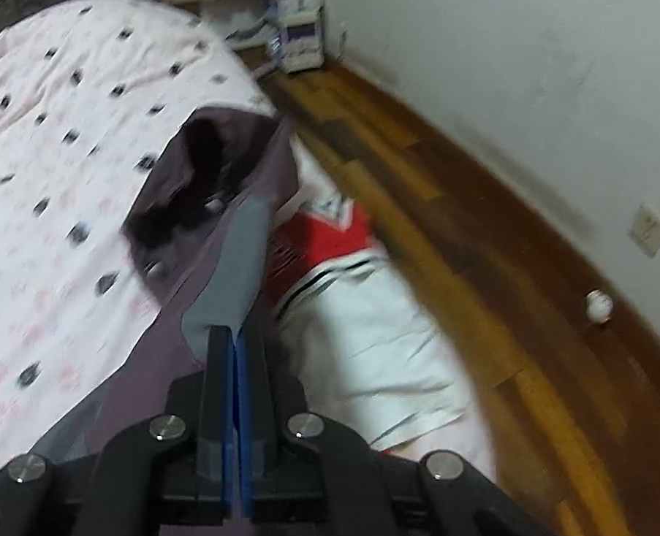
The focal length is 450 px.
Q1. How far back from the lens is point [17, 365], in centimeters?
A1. 37 centimeters

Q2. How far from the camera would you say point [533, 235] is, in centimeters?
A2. 119 centimeters

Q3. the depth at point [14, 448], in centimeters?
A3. 31 centimeters

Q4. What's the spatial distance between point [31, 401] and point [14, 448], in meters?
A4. 0.05 meters

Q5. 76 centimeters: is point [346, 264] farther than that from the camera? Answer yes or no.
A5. No

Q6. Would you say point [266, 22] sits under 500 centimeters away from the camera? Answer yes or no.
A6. Yes

